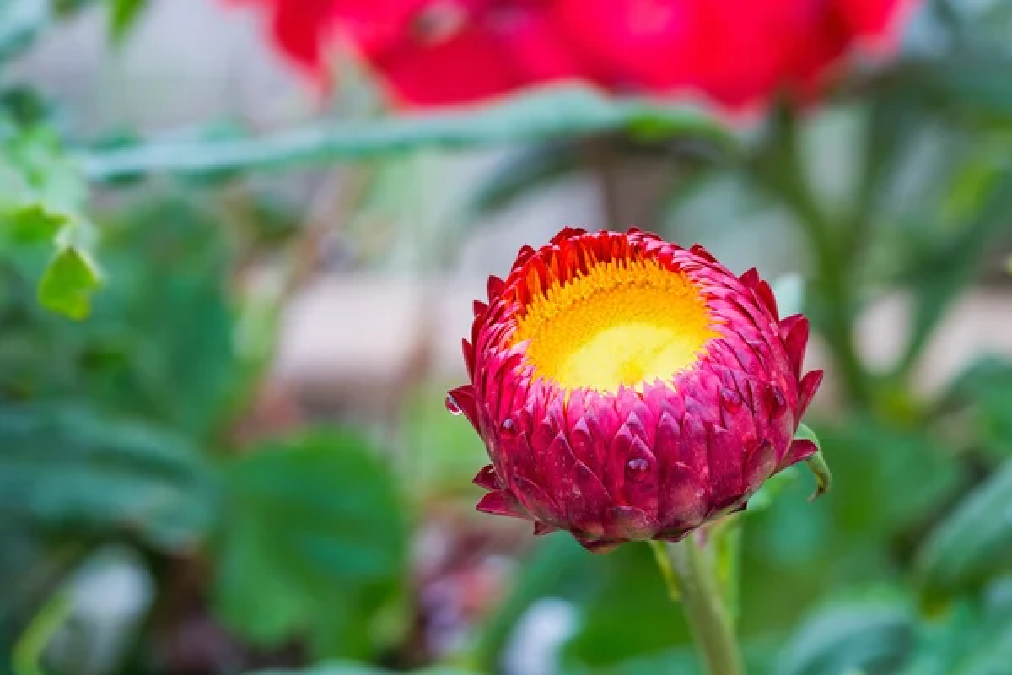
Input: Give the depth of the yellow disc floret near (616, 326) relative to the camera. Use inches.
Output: ~6.8 inches
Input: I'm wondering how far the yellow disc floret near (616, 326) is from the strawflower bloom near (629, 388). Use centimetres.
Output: ~1.5 centimetres
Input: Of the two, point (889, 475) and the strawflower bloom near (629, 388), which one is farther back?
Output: Point (889, 475)
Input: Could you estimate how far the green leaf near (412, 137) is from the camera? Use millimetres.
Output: ~258 millimetres
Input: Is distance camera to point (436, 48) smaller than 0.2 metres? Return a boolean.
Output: False
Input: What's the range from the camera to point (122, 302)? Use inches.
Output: ~13.8 inches
